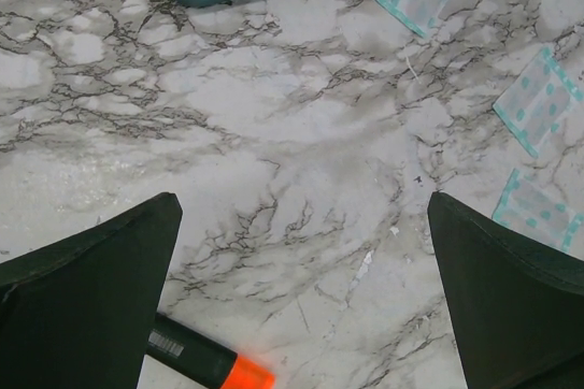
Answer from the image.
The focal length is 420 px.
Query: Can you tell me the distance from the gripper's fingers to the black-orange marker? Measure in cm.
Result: 19.2 cm
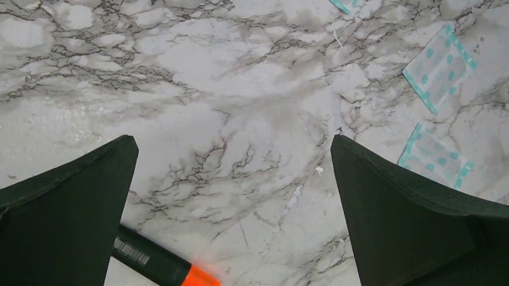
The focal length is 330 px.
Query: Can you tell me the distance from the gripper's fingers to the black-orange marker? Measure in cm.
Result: 18.6 cm
